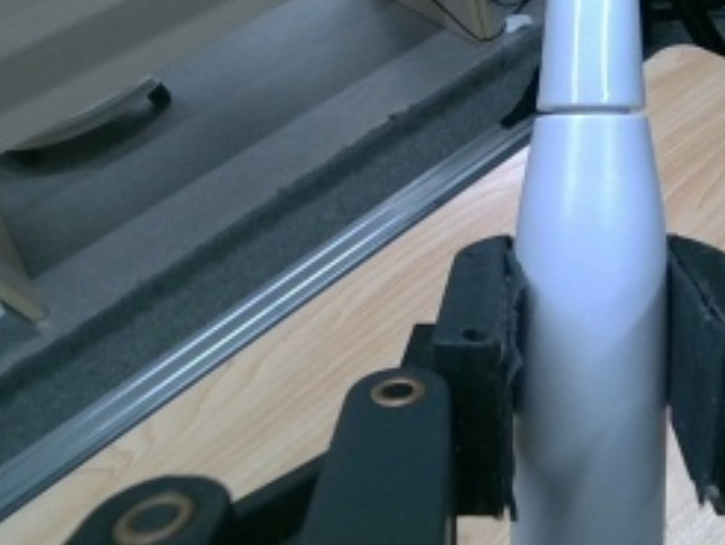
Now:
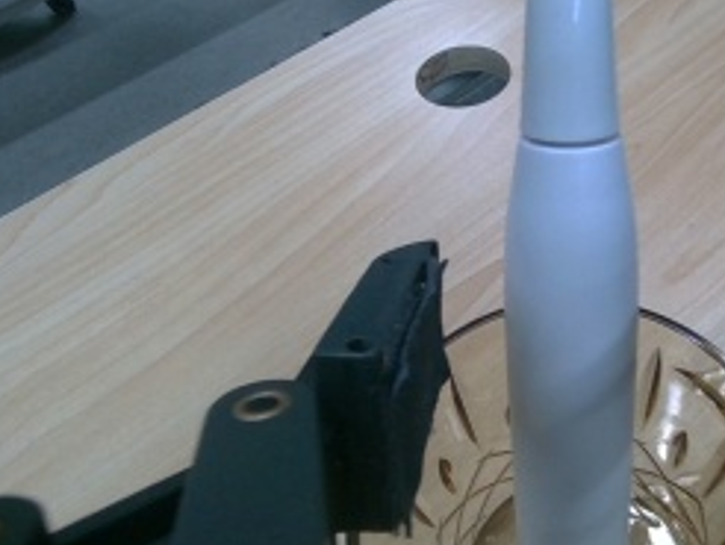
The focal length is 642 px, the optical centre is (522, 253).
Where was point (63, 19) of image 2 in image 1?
[161, 109]
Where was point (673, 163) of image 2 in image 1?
hidden
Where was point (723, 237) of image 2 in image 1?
out of view
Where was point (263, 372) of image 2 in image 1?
hidden
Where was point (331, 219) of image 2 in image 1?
hidden
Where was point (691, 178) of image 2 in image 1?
hidden
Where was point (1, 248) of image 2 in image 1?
[185, 420]
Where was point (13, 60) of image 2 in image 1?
[119, 149]
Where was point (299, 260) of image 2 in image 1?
hidden
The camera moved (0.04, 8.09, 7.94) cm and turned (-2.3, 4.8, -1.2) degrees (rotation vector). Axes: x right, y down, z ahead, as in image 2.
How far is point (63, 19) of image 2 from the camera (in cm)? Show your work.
In image 1: (161, 109)
Lens distortion: small
Without the rotation = (161, 109) rotated by (2.3, -4.8, 1.2) degrees = (86, 65)
Shift in y = 65 - 19 = 46 px
Pixels from centre = 65 - 253 = -188 px
Depth = (focal length × move down - pixels from centre × move ahead) / shift = (642 × 8.09 - (-188) × 7.94) / 46 = (5193.78 - (-1492.72)) / 46 = 6686.5 / 46 = 145.4 cm
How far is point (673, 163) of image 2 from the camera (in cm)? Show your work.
In image 1: hidden, so can't triangulate
Depth ≈ 28.5 cm
